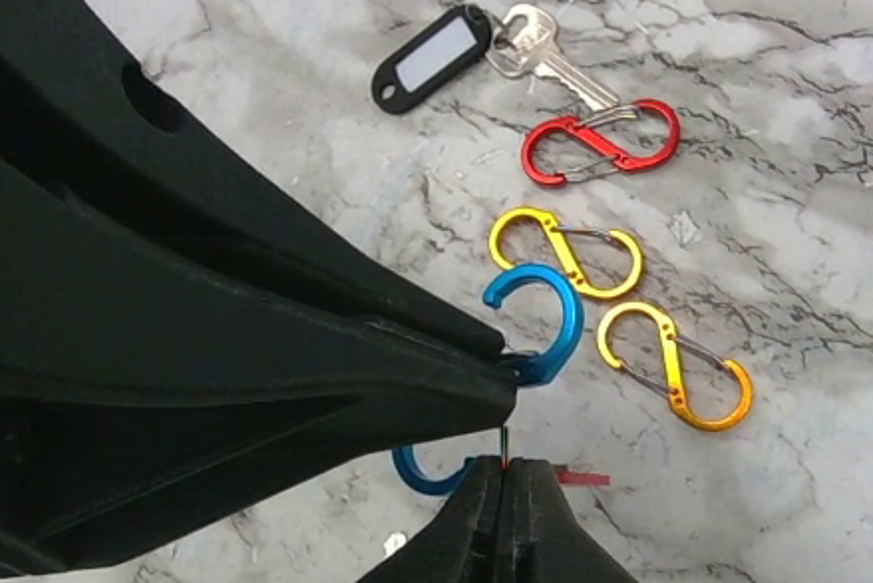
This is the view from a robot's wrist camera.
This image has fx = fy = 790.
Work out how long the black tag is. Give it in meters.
0.049 m
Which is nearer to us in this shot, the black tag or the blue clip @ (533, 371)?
The blue clip
